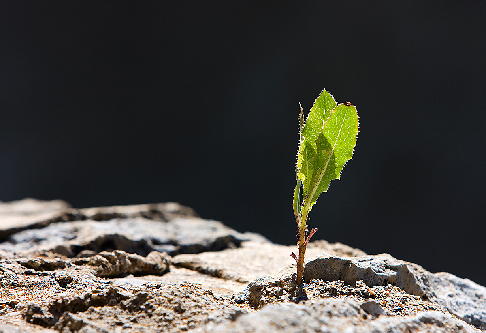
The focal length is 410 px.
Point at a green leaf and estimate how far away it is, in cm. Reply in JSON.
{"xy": [329, 153], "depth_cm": 16.8}
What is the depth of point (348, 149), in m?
0.17
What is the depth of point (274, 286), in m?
0.17
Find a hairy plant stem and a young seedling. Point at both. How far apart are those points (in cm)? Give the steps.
Hairy plant stem: at (301, 250), depth ≈ 17.0 cm
Young seedling: at (321, 158), depth ≈ 16.8 cm
Offset in the image plane ≈ 3.8 cm
Depth offset = 17.0 − 16.8 = 0.2 cm
Distance = √(offset in the image plane² + depth offset²) = √(3.8² + 0.2²) = 3.8 cm
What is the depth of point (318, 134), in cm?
16.7
